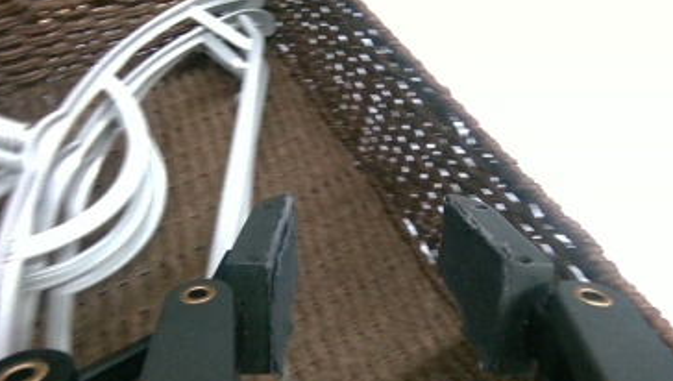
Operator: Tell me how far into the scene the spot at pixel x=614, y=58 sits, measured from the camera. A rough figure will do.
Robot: 18 inches
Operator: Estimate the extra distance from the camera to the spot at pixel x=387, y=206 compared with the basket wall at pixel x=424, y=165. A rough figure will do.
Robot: 2 inches
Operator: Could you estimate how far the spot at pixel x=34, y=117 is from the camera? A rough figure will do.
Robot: 12 inches
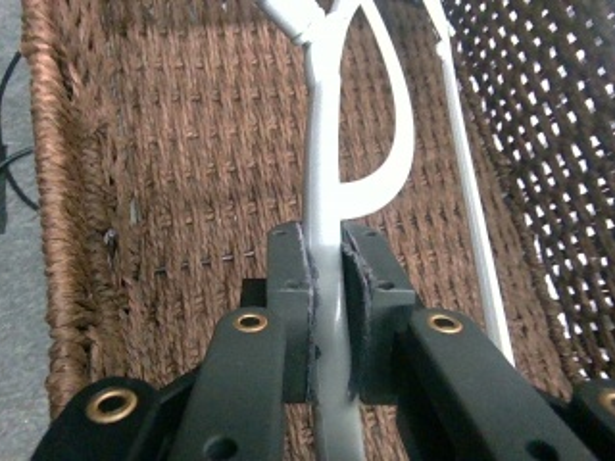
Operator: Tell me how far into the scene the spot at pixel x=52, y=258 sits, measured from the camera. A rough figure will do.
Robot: 4 inches
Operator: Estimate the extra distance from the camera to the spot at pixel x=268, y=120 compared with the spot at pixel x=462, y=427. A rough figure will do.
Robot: 8 inches
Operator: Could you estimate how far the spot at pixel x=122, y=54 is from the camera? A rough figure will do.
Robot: 10 inches
